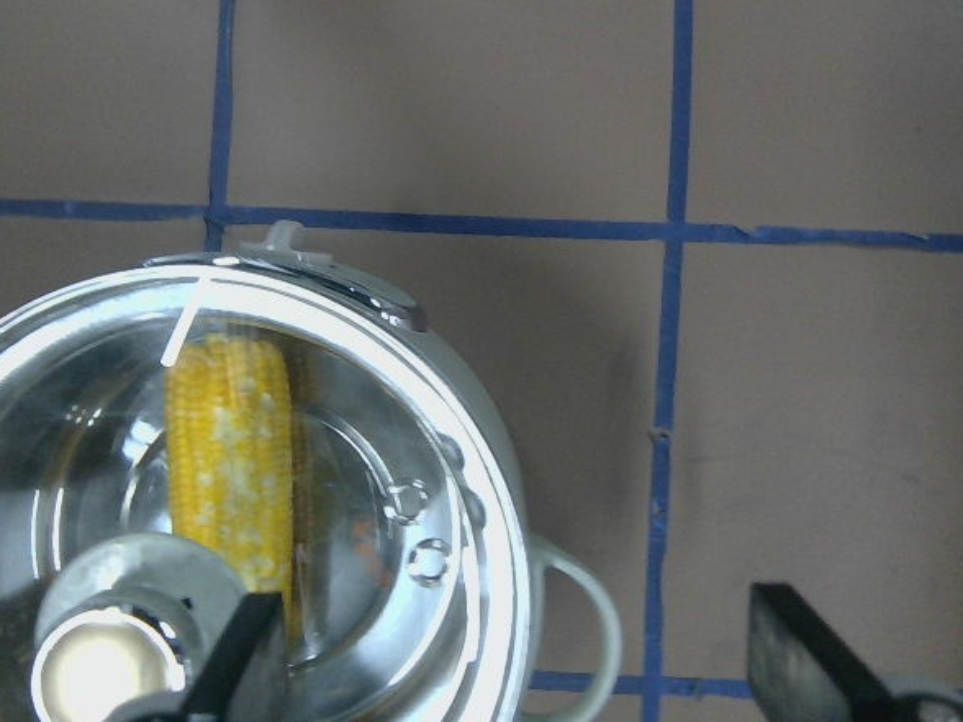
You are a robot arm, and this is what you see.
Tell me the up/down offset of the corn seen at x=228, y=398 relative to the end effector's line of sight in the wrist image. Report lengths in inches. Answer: up by 0.7
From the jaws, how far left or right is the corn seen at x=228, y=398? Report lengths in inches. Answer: left by 4.1
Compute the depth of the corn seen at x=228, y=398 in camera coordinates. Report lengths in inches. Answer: 12.1
